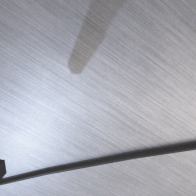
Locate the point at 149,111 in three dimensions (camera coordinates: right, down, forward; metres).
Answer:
(0.036, 0.010, 0.117)

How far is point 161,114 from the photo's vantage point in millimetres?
117

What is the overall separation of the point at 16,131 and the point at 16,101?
0.030 metres

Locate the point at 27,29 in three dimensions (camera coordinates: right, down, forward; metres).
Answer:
(-0.041, -0.040, 0.100)

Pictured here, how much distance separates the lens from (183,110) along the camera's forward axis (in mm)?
113

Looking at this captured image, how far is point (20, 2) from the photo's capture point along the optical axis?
0.308ft

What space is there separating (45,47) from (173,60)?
7.8 cm

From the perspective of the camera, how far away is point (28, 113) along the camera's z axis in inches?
5.16

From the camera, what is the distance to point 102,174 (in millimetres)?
155

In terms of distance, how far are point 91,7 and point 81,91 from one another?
52mm

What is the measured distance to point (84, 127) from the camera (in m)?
0.131

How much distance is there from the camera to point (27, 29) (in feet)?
0.329

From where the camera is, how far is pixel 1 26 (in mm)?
102

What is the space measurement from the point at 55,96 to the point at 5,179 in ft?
0.391

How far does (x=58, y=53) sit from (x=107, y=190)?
0.139 metres

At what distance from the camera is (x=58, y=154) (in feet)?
0.490

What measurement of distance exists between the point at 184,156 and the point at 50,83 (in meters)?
0.118

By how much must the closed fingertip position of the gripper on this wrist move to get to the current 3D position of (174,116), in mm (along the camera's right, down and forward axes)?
(50, -26, 25)

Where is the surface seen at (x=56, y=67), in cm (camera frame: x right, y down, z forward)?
(-2.6, -2.0, 11.0)
